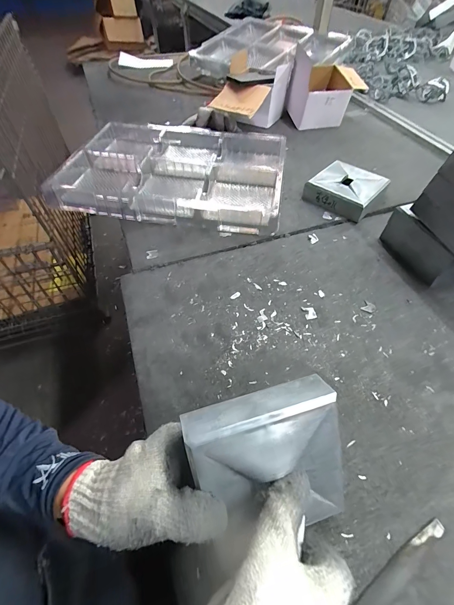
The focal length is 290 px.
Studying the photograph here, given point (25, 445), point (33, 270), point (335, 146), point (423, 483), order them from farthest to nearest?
point (33, 270) > point (335, 146) > point (423, 483) > point (25, 445)

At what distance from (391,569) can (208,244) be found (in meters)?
0.476

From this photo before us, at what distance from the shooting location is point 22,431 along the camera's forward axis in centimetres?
28.6

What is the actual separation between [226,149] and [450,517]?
0.762m

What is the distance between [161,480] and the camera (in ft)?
0.788

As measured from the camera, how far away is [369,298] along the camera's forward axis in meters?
0.467

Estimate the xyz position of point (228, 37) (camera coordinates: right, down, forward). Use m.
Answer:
(0.004, -0.914, 1.007)

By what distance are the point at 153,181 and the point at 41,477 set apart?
587 mm

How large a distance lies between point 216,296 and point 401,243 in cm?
34.1

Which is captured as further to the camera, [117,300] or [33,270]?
[117,300]

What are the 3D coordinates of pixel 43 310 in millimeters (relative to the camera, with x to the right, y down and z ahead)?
(-727, 32, 1158)

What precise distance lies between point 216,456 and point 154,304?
28.0 centimetres

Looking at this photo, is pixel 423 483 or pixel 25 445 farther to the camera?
pixel 423 483

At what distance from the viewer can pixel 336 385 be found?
377 millimetres

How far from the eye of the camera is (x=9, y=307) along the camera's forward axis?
108.2cm

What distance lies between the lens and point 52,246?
924 mm

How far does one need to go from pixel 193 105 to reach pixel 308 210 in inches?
22.64

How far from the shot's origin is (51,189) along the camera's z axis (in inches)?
22.33

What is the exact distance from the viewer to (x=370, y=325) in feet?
1.430

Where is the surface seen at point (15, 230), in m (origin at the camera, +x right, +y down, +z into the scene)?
(-1.081, -0.367, 1.497)

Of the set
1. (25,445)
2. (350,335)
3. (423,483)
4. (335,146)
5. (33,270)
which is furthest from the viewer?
(33,270)

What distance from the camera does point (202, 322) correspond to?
1.425 ft

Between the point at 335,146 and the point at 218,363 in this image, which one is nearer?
the point at 218,363
